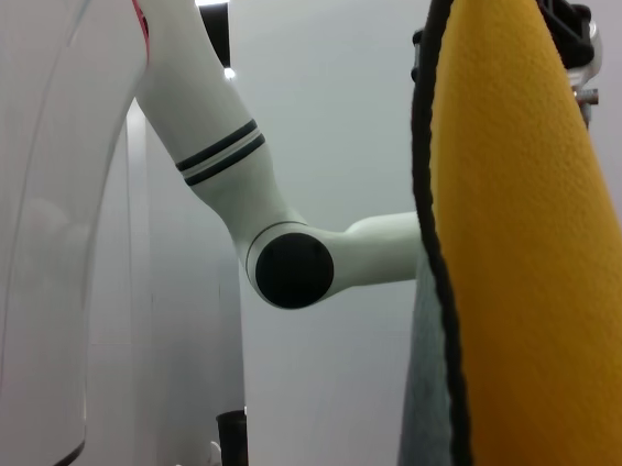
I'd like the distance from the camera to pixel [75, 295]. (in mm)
312mm

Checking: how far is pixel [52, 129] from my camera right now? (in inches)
11.5in

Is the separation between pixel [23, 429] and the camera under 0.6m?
yes

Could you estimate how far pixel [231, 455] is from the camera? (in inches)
112.7in

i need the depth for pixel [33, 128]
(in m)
0.278m

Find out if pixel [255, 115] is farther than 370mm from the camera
yes

